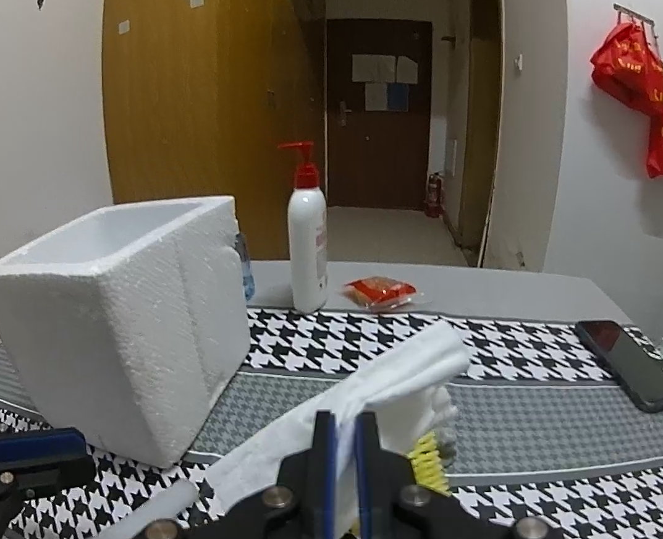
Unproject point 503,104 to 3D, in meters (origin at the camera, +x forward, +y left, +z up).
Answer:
(1.667, -0.854, 0.875)

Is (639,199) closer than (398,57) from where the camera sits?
Yes

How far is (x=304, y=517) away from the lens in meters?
0.065

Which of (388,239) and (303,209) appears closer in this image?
(303,209)

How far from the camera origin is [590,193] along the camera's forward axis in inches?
42.64

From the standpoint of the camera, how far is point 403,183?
3.624 m

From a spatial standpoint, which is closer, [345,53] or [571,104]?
[571,104]

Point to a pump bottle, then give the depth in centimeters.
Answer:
(308,238), 39.8 centimeters

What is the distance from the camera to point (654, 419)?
235 millimetres

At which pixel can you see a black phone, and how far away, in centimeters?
(628,364), 29.8 centimeters

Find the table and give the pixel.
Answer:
(529, 287)

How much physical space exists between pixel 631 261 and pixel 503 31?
1.295 metres

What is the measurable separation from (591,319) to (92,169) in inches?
65.79

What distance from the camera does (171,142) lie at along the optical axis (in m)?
1.338

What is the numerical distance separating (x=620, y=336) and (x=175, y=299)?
1.498 ft

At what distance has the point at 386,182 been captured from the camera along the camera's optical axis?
143.32 inches

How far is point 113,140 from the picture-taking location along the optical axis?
1.359 meters

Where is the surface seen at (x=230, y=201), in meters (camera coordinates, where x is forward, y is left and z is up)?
(0.300, 0.082, 0.057)

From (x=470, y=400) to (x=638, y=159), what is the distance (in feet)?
4.310

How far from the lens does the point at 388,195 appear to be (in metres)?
3.684

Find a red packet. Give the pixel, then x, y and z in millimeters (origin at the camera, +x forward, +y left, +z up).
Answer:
(381, 292), at (431, -57, -26)

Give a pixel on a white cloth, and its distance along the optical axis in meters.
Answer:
(393, 380), 0.120 meters
